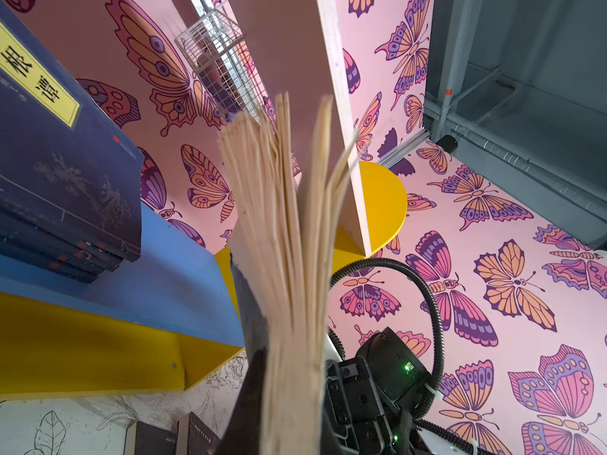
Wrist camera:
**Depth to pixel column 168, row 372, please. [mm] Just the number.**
421

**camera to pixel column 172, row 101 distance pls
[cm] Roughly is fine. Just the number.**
48

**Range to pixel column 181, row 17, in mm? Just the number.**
407

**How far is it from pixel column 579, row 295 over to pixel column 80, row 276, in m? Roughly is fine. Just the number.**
1.00

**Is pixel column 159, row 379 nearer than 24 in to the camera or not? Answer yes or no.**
yes

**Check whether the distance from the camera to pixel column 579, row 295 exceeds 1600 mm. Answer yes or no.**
no

